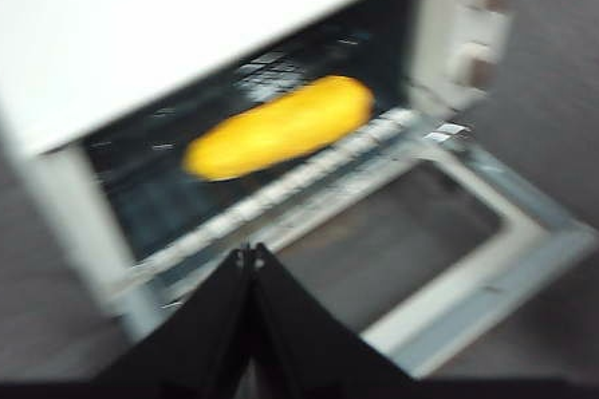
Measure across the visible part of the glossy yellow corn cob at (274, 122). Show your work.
Real size ~ 4.3 cm
Edge pixels: (266, 103), (290, 158)
Size in pixels = sqrt((290 - 266)**2 + (158 - 103)**2) = 60 px
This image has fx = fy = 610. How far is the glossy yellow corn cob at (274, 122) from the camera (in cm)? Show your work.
Distance from the camera = focal length * real size / size in pixels = 610 * 4.3 / 60 = 43.7 cm
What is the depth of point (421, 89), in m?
0.48
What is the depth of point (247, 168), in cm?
42.3
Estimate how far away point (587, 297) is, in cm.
42.2
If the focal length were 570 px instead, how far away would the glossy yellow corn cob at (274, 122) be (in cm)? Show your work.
Distance from the camera = focal length * real size / size in pixels = 570 * 4.3 / 60 = 40.9 cm
